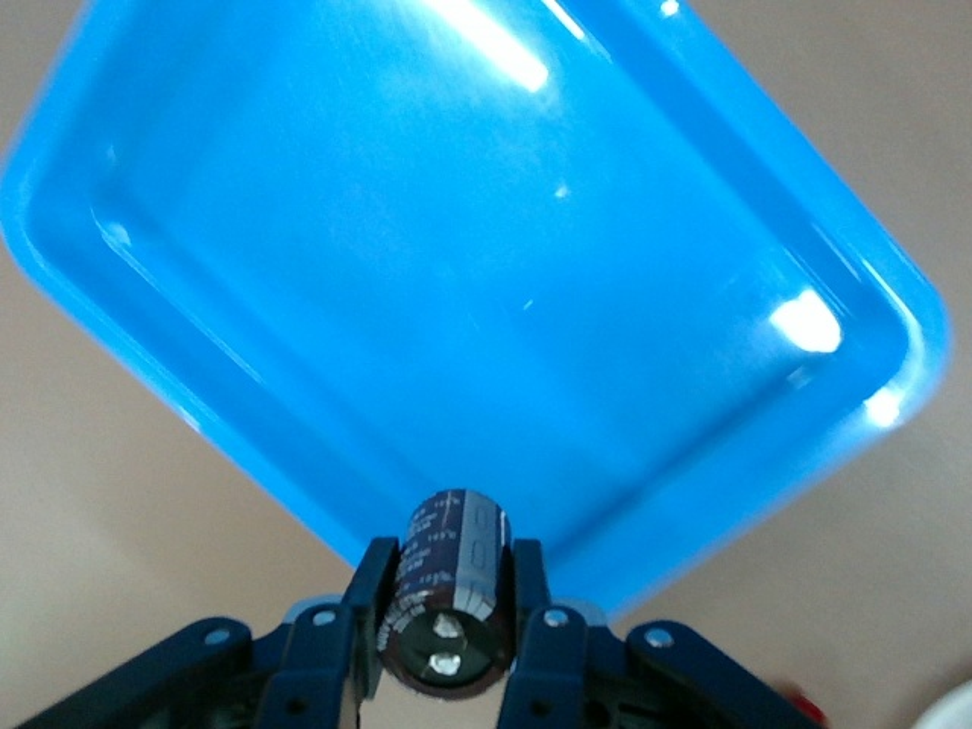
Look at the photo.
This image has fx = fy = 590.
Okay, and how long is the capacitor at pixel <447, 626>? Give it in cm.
4.9 cm.
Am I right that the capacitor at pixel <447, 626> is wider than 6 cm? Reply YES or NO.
NO.
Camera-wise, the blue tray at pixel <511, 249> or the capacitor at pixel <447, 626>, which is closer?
The capacitor.
